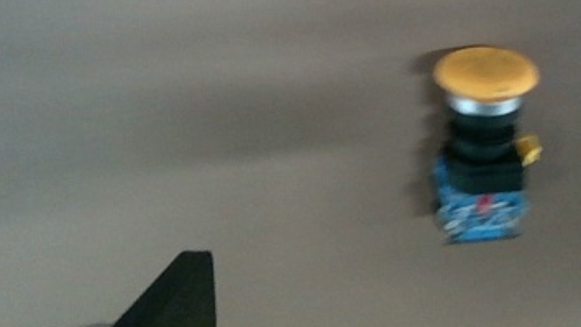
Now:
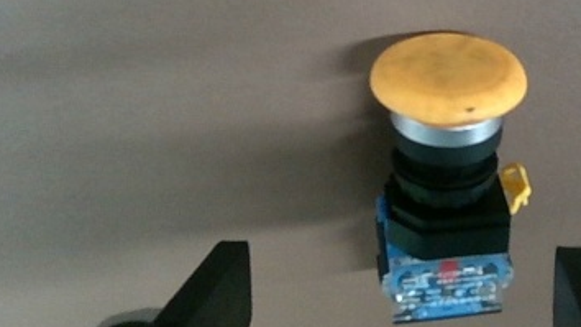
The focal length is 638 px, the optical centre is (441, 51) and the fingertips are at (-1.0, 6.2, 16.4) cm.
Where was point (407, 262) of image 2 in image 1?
[456, 197]
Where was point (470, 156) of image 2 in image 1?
[499, 123]
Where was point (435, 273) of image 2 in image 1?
[475, 206]
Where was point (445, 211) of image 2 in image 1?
[482, 160]
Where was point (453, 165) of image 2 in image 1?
[488, 128]
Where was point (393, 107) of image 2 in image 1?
[449, 90]
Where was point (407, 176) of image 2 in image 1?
[459, 135]
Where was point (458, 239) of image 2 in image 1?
[491, 180]
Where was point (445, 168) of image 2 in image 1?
[483, 130]
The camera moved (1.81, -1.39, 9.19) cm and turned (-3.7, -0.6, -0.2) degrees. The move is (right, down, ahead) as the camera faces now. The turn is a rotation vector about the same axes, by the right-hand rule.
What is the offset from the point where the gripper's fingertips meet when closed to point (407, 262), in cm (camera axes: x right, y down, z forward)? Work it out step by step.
Same point in image 1: (456, 197)
Lens distortion: small
Corrected for the turn = (456, 197) rotated by (3.7, 0.6, 0.2) degrees = (462, 154)
Shift in y = 154 - 262 = -108 px
Pixels from centre = 154 - 51 = 103 px
Depth = (focal length * move down - pixels from centre * move ahead) / shift = (638 * (-1.39) - 103 * 9.19) / (-108) = (-886.82 - 946.57) / (-108) = -1833.39 / (-108) = 17.0 cm
Right of the camera = (x - centre x) * depth / focal length = (407 - 441) * 17.0 / 638 = -0.9 cm
Down from the camera = (y - centre y) * depth / focal length = (262 - 51) * 17.0 / 638 = 5.6 cm
From the fingertips = (right, down, depth) - fingertips = (-0.9, 5.6, 17.0) - (-1.0, 6.2, 16.4) = (0.1, -0.6, 0.6) cm
Between the fingers? maybe
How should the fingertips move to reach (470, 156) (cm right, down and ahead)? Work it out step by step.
Same point in image 1: (499, 123)
Lens distortion: small
Corrected for the turn = (499, 123) rotated by (3.7, 0.6, 0.2) degrees = (505, 82)
Shift in y = 82 - 156 = -74 px
Pixels from centre = 82 - 51 = 31 px
Depth = (focal length * move down - pixels from centre * move ahead) / shift = (638 * (-1.39) - 31 * 9.19) / (-74) = (-886.82 - 284.89) / (-74) = -1171.71 / (-74) = 15.8 cm
Right of the camera = (x - centre x) * depth / focal length = (470 - 441) * 15.8 / 638 = 0.7 cm
Down from the camera = (y - centre y) * depth / focal length = (156 - 51) * 15.8 / 638 = 2.6 cm
From the fingertips = (right, down, depth) - fingertips = (0.7, 2.6, 15.8) - (-1.0, 6.2, 16.4) = (1.7, -3.6, -0.6) cm
Between the fingers? no
